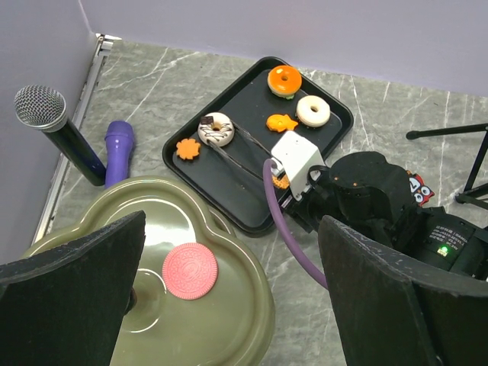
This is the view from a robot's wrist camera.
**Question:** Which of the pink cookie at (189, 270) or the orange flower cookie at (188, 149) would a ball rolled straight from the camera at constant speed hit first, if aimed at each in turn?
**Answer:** The pink cookie.

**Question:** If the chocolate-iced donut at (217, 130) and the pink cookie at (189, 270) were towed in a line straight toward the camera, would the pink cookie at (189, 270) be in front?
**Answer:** Yes.

